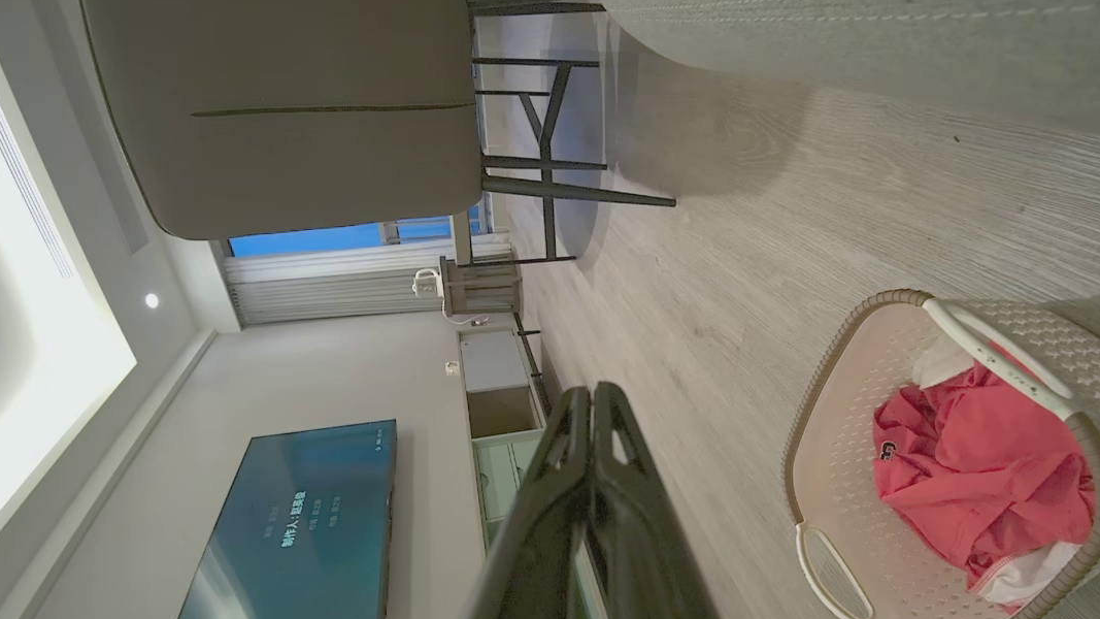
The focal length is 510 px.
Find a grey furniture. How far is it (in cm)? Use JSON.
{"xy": [1087, 40], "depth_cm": 12.7}
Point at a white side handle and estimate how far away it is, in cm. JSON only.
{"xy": [958, 321], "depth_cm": 33.4}
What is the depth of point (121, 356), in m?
2.905
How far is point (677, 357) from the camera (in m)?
1.165
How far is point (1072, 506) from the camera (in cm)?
34.3
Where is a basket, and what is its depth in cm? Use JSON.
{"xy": [885, 584], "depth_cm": 47.2}
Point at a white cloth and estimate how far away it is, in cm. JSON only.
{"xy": [1018, 577], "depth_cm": 38.8}
